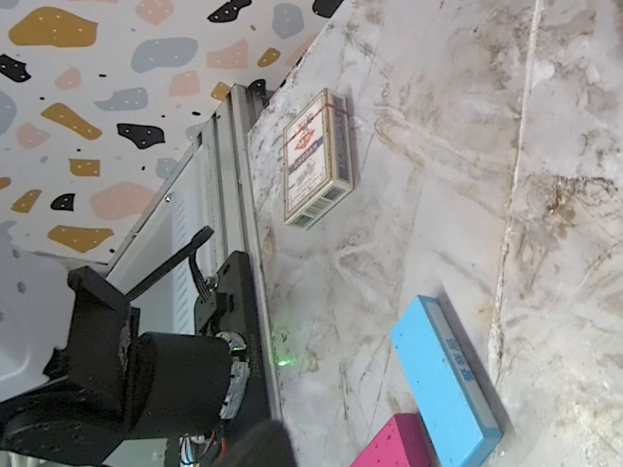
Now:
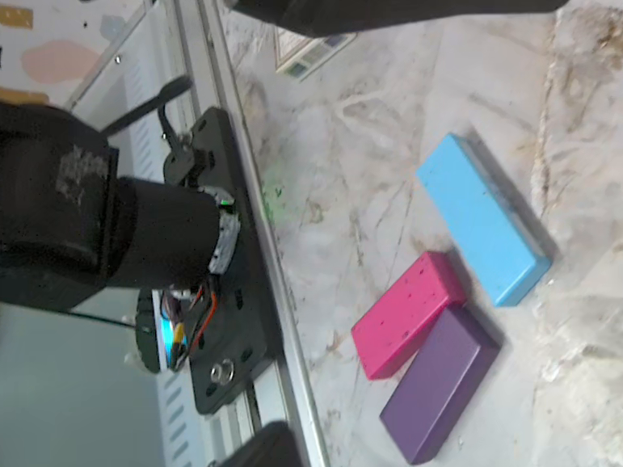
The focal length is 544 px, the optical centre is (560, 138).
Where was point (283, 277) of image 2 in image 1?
[283, 424]
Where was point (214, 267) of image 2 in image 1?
[224, 413]
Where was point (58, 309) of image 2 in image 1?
[88, 462]
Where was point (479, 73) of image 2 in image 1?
[449, 232]
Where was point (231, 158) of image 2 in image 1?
[248, 301]
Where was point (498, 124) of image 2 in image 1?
[462, 285]
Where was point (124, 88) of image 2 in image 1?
[170, 227]
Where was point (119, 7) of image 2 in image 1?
[171, 150]
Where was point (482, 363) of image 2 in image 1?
out of view
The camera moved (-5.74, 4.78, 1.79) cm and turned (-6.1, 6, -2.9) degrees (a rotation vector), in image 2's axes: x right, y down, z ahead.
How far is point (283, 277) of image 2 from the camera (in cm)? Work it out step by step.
Same point in image 1: (283, 424)
Lens distortion: small, but non-square pixels can throw off triangulation
Depth by eye ≈ 33.8 cm
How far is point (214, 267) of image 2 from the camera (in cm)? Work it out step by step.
Same point in image 1: (224, 413)
Lens distortion: small, but non-square pixels can throw off triangulation
Depth by eye ≈ 34.5 cm
